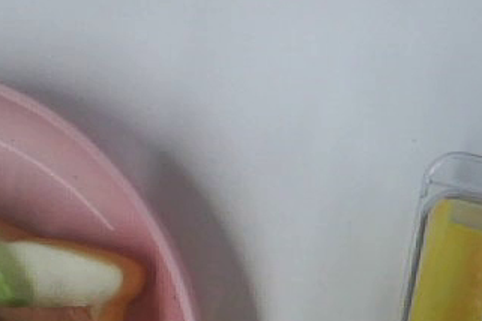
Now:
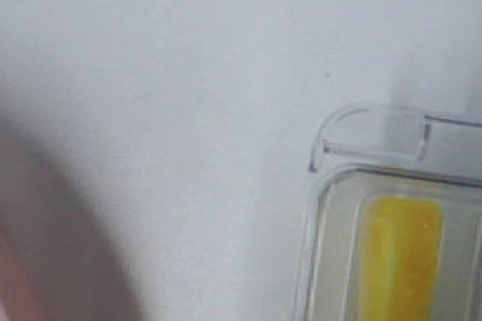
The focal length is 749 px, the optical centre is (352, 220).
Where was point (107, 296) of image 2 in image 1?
[233, 297]
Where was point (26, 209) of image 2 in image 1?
[177, 226]
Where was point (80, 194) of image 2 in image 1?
[221, 217]
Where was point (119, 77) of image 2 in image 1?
[260, 132]
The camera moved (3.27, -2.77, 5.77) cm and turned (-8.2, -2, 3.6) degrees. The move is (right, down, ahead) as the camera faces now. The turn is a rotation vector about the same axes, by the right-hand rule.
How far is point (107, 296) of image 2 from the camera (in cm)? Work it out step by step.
Match in image 1: (233, 297)
Lens distortion: small
With the camera's turn undone = (233, 297) rotated by (8.2, 2, -3.6) degrees = (262, 196)
Shift in x = 262 - 107 = 155 px
Pixels from centre = 262 - 352 = -90 px
Depth = (focal length × move right - pixels from centre × move ahead) / shift = (749 × 3.27 - (-90) × 5.77) / 155 = (2449.23 - (-519.3)) / 155 = 2968.53 / 155 = 19.2 cm
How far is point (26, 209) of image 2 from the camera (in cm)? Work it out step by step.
Match in image 1: (177, 226)
Lens distortion: small
With the camera's turn undone = (177, 226) rotated by (8.2, 2, -3.6) degrees = (200, 129)
Shift in x = 200 - 26 = 174 px
Pixels from centre = 200 - 352 = -152 px
Depth = (focal length × move right - pixels from centre × move ahead) / shift = (749 × 3.27 - (-152) × 5.77) / 174 = (2449.23 - (-877.04)) / 174 = 3326.27 / 174 = 19.1 cm
